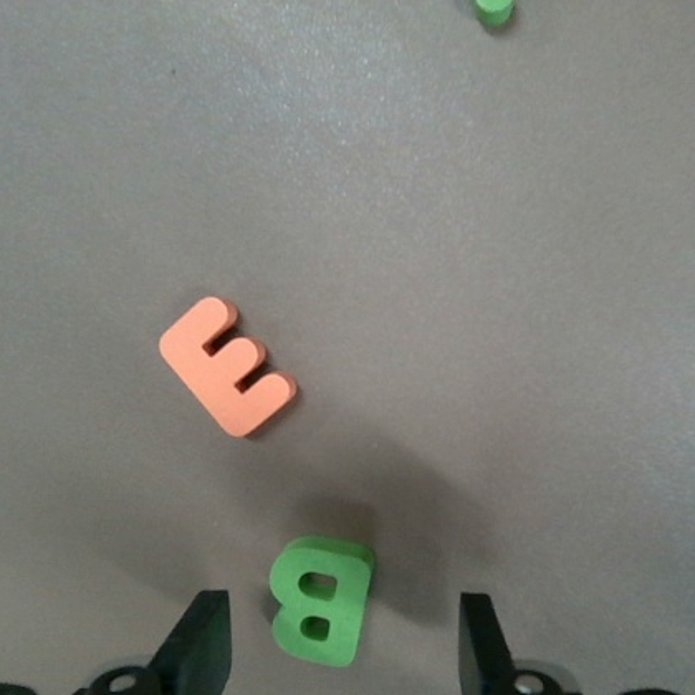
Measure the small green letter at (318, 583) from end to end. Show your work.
Real span ≈ 3.3 cm
Edge pixels: (303, 658), (328, 538)
Span in pixels = √((328 - 303)² + (658 - 538)²) = 123 px
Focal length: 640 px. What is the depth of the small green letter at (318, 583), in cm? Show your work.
Depth = focal length × real span / span in pixels = 640 × 3.3 / 123 = 17.2 cm
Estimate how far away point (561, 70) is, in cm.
14.2
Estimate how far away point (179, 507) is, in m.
0.170
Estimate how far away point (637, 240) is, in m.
0.147
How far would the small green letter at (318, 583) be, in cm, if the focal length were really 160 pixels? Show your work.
Depth = focal length × real span / span in pixels = 160 × 3.3 / 123 = 4.3 cm
